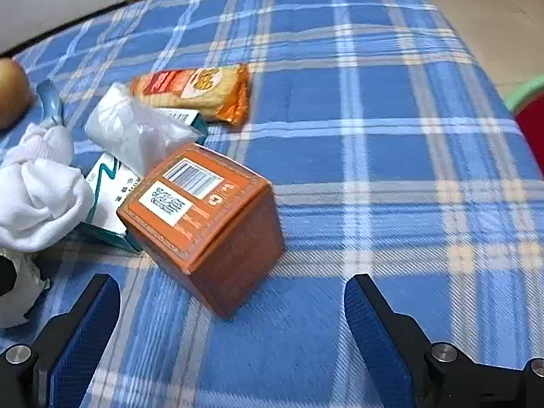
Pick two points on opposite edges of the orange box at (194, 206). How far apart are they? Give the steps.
Actual span ≈ 6.4 cm
Edge pixels: (152, 168), (268, 272)
Span in the image = √((268 - 152)² + (272 - 168)²) = 156 px
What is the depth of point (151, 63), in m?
0.30
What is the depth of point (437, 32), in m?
0.24
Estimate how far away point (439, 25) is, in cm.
24.4
